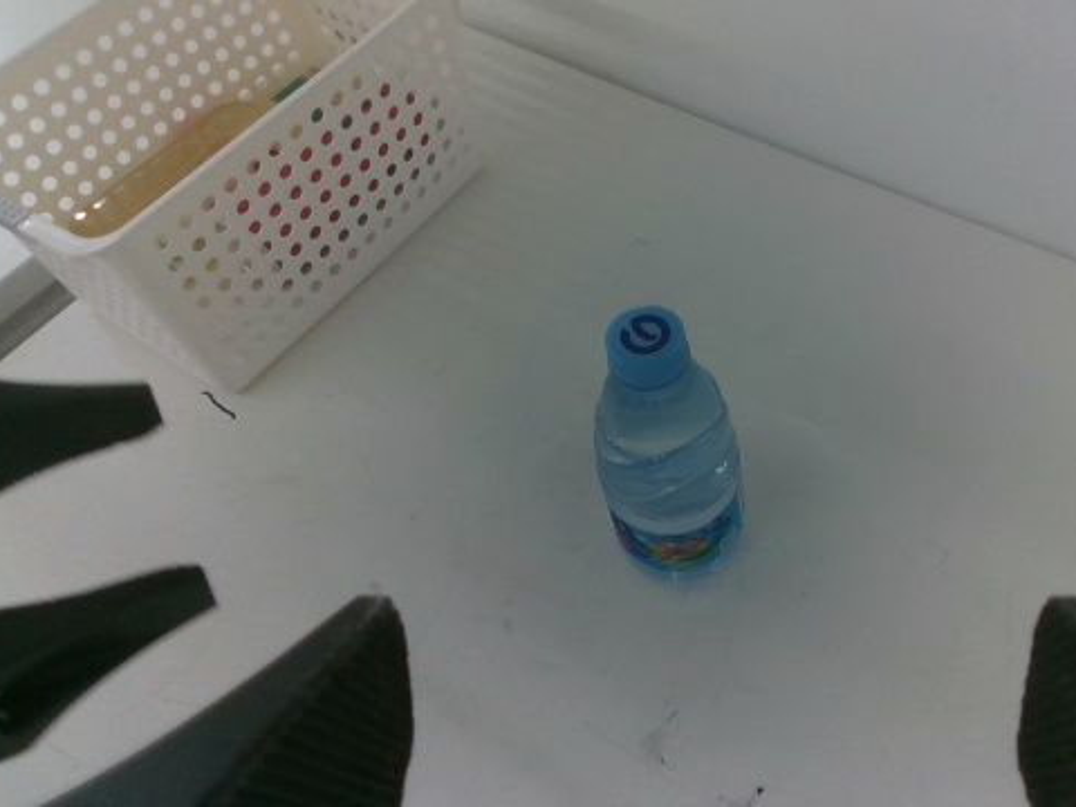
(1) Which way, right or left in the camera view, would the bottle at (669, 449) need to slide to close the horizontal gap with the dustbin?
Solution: Left.
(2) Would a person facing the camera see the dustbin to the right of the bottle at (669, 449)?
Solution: Yes.
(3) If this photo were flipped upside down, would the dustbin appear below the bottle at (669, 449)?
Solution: Yes.
